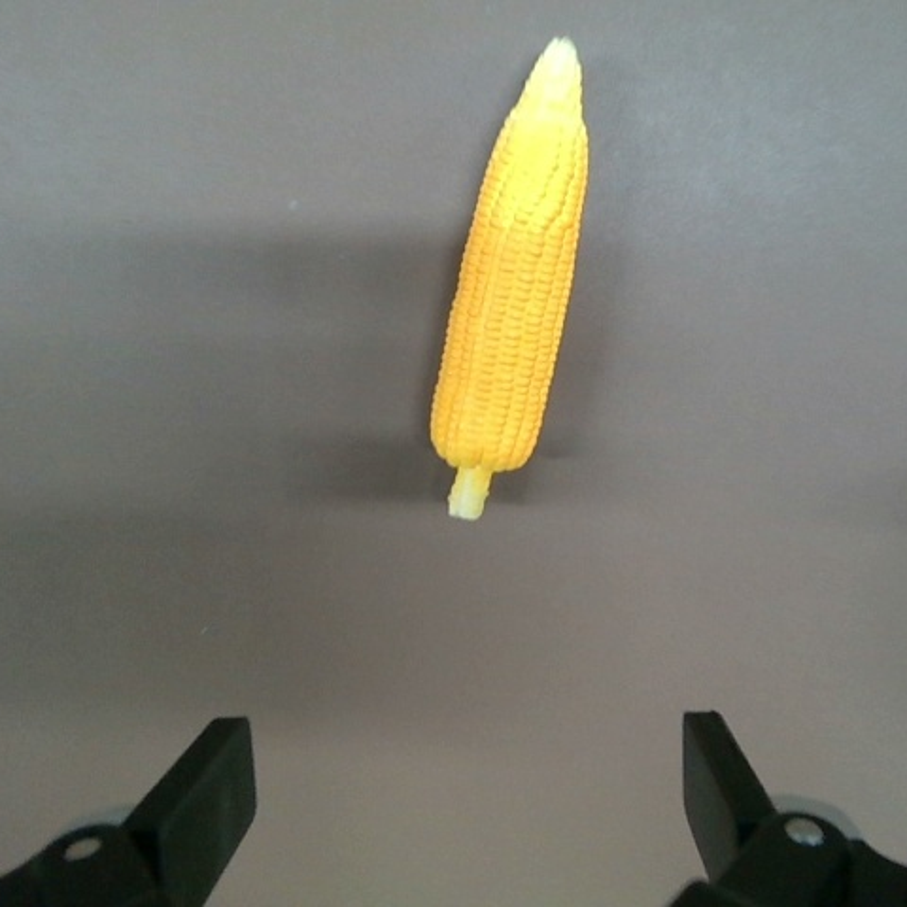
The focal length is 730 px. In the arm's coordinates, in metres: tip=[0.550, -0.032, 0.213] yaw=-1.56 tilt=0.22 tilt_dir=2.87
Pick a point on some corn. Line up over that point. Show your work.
Corn: at (520, 254)
Spot straight below the gripper: (514, 464)
Error right in the image: about 0.003 m
Error up in the image: about 0.091 m
Image right, in the arm's axes = (cos(yaw), sin(yaw)) = (cos(-1.56), sin(-1.56)) = (0.011, -1.000)
Image up, in the arm's axes = (-sin(yaw), cos(yaw)) = (1.000, 0.011)
Move = error right * image right + error up * image up = 0.003 * (0.011, -1.000) + 0.091 * (1.000, 0.011) = (0.091, -0.002) m
Target = tip + move = (0.550, -0.032) + (0.091, -0.002) = (0.641, -0.034) m
Distance to move = sqrt(0.091^2 + (-0.002)^2) = 0.091 m
Lined up before the move (within 0.02 m)? 0.091 >= 0.02, so no
